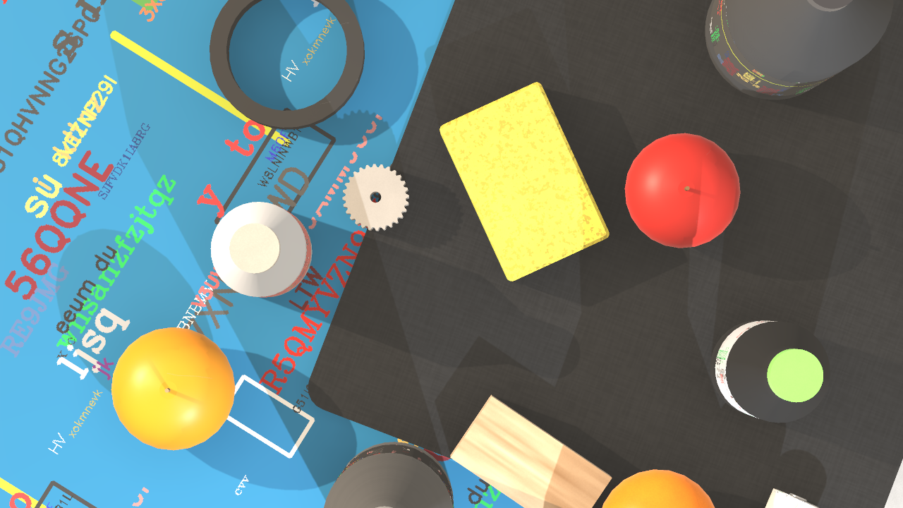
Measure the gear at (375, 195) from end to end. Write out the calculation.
Real span: about 3.9 cm
Opposite edges: (365, 168), (386, 226)
Apparent span = sqrt((386 - 365)^2 + (226 - 168)^2) = 62 px
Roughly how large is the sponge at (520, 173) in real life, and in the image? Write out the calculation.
Real span: about 10.7 cm
Opposite edges: (488, 103), (559, 259)
Apparent span = sqrt((559 - 488)^2 + (259 - 103)^2) = 171 px
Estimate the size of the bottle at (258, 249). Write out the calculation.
Real span: about 6.1 cm
Opposite edges: (211, 249), (311, 249)
Apparent span = 311 - 211 = 100 px
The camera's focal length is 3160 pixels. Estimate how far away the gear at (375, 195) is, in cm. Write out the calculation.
Depth = focal length * real span / apparent span = 3160 * 3.9 / 62 = 198.8 cm
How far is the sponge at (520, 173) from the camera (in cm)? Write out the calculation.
Depth = focal length * real span / apparent span = 3160 * 10.7 / 171 = 197.7 cm
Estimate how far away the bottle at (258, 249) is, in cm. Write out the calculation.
Depth = focal length * real span / apparent span = 3160 * 6.1 / 100 = 192.8 cm
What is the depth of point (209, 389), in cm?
195.0
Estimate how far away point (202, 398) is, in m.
1.95
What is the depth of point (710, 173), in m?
1.95
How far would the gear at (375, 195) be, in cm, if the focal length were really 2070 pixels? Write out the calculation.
Depth = focal length * real span / apparent span = 2070 * 3.9 / 62 = 130.2 cm
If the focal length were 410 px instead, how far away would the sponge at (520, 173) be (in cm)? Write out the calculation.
Depth = focal length * real span / apparent span = 410 * 10.7 / 171 = 25.7 cm
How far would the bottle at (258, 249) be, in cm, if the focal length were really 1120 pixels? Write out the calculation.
Depth = focal length * real span / apparent span = 1120 * 6.1 / 100 = 68.3 cm
